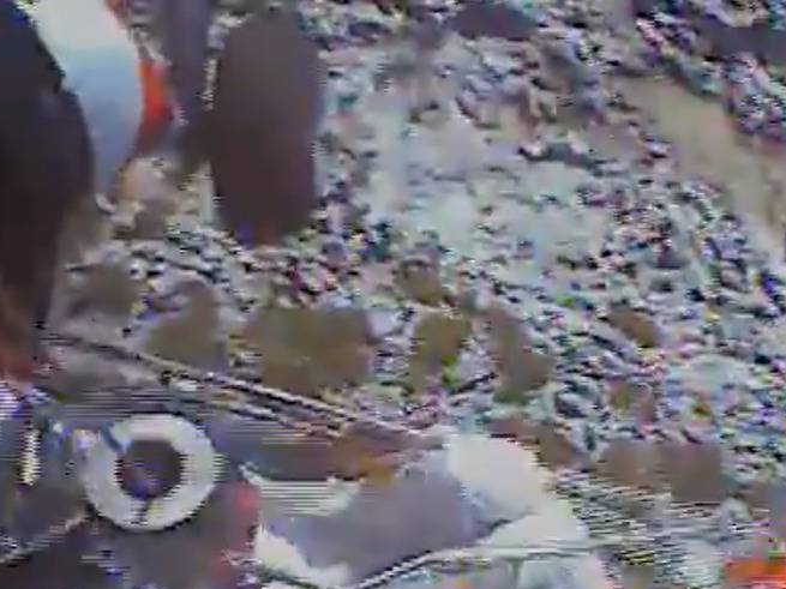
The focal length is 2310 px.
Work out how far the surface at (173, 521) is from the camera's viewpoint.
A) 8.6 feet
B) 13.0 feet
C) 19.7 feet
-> A) 8.6 feet
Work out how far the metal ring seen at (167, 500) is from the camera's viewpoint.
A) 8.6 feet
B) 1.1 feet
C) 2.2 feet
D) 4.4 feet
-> A) 8.6 feet
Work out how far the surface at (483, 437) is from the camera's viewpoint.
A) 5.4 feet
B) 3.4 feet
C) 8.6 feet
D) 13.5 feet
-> C) 8.6 feet
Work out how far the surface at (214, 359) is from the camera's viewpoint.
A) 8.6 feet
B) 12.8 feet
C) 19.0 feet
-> A) 8.6 feet
